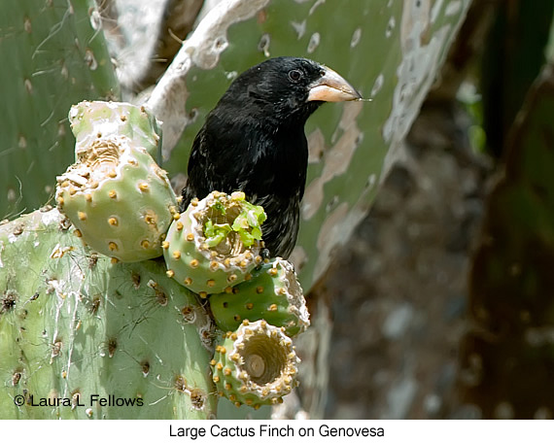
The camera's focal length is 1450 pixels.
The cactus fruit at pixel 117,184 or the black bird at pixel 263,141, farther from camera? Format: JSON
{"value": "black bird"}
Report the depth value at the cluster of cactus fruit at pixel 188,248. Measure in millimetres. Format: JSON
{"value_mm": 361}
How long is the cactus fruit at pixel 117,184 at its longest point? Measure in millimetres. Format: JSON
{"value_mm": 41}
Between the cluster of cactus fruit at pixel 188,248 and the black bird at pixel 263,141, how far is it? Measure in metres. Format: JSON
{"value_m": 0.152}
